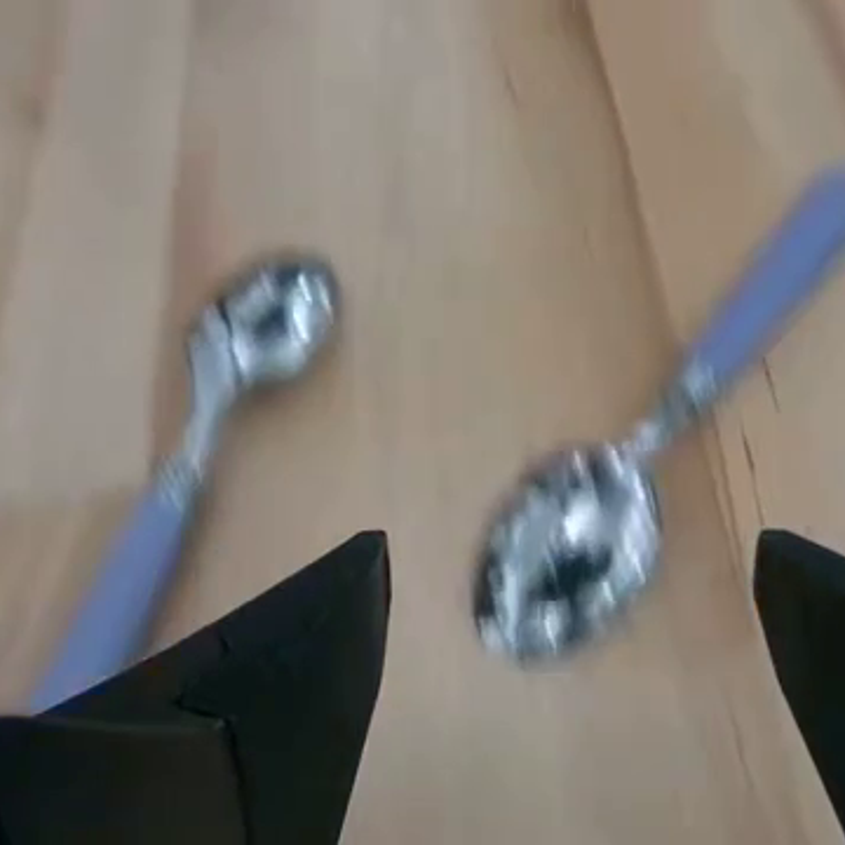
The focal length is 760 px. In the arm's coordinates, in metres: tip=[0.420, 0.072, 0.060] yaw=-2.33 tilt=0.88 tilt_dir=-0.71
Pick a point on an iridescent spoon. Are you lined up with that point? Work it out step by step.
Iridescent spoon: at (573, 538)
Going straight down, the gripper lands at: (580, 658)
Offset right in the picture ≈ 0.000 m
Offset up in the picture ≈ 0.025 m
Picture right, in the arm's axes = (cos(yaw), sin(yaw)) = (cos(-2.33), sin(-2.33)) = (-0.688, -0.725)
Picture up, in the arm's axes = (-sin(yaw), cos(yaw)) = (0.725, -0.688)
Move = offset right · picture right + offset up · picture up = 0.000 · (-0.688, -0.725) + 0.025 · (0.725, -0.688) = (0.018, -0.017) m
Target = tip + move = (0.420, 0.072) + (0.018, -0.017) = (0.438, 0.055) m
Distance to move = √(0.018² + (-0.017)²) = 0.025 m
Lined up (within 0.02 m)? 0.025 ≥ 0.02, so no
